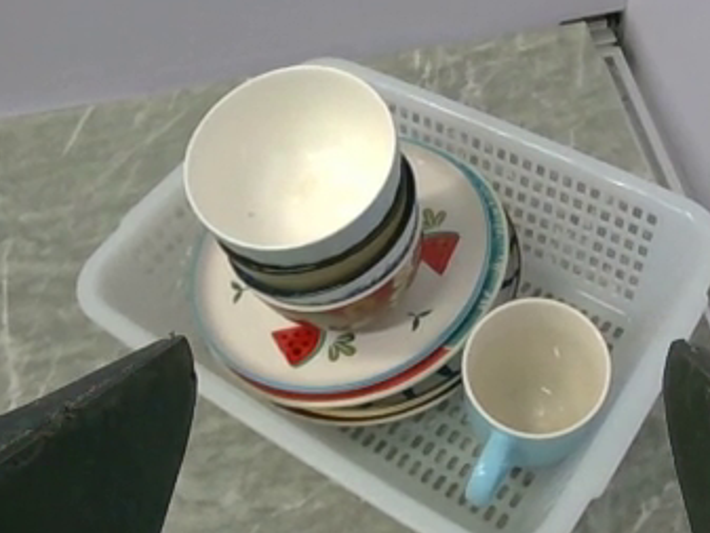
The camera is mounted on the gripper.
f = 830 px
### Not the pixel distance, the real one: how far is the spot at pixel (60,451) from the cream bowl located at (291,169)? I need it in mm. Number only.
365

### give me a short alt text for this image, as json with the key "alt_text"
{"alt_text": "white plastic basket holding stacked plates, bowls and a light blue mug on a marbled surface"}

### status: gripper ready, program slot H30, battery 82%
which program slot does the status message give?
H30

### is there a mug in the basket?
yes, there is

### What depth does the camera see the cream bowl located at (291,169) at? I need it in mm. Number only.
463

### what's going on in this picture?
a white plastic basket on a grey-green marbled surface holds a stack of plates with bowls piled on top, plus a light blue mug, with dark gripper fingers at the edges.

